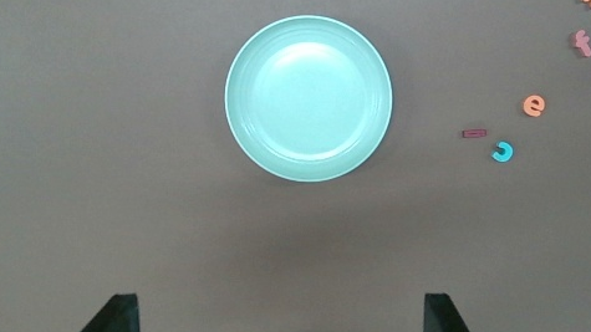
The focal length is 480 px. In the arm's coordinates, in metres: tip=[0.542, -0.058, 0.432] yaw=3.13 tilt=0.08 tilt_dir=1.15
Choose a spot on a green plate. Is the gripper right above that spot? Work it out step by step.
Green plate: pixel (307, 95)
Going straight down, the gripper lands at: (316, 116)
Error right in the picture ≈ -0.009 m
Error up in the picture ≈ 0.026 m
Picture right, in the arm's axes = (cos(yaw), sin(yaw)) = (cos(3.13), sin(3.13)) = (-1.000, 0.012)
Picture up, in the arm's axes = (-sin(yaw), cos(yaw)) = (-0.012, -1.000)
Move = error right × picture right + error up × picture up = -0.009 × (-1.000, 0.012) + 0.026 × (-0.012, -1.000) = (0.009, -0.026) m
New position = tip + move = (0.542, -0.058) + (0.009, -0.026) = (0.551, -0.084) m
Distance to move = √(0.009² + (-0.026)²) = 0.028 m
Lined up (within 0.02 m)? 0.028 ≥ 0.02, so no
